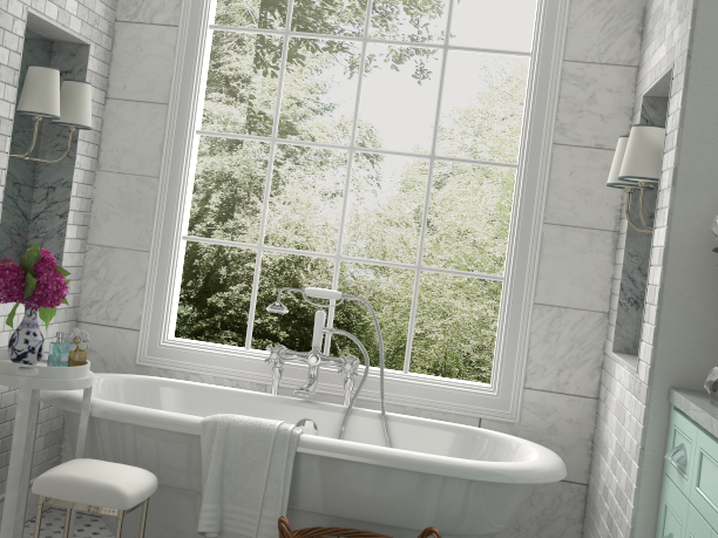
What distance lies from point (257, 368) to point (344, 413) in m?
0.55

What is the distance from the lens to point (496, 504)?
3910 mm

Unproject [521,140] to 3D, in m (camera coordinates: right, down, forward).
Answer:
(0.74, -0.59, 4.81)

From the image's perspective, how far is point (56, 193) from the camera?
477 centimetres

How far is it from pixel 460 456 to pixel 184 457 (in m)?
1.24

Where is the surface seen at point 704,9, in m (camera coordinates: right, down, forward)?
(1.15, -0.87, 3.53)

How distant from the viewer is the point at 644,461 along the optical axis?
11.7 feet

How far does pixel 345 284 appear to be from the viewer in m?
10.0

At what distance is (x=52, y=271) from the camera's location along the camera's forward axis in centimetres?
380

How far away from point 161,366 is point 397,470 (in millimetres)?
1624

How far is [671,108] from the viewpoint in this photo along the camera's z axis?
12.2 feet

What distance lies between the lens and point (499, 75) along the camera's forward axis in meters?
9.85

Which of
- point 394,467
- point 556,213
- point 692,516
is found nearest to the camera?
point 692,516

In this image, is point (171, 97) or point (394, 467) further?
point (171, 97)

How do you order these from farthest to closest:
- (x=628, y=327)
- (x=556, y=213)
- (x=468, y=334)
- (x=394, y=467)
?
(x=468, y=334) → (x=556, y=213) → (x=628, y=327) → (x=394, y=467)

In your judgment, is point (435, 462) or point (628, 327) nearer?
point (435, 462)

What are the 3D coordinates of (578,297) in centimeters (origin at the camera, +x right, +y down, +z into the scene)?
(98, 12, 478)

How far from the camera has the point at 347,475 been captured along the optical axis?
12.6 ft

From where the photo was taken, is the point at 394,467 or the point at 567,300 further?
the point at 567,300

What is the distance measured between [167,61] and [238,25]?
17.5ft

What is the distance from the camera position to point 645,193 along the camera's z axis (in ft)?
14.7

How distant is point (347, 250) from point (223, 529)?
6354mm

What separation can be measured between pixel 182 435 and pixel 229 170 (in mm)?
6471
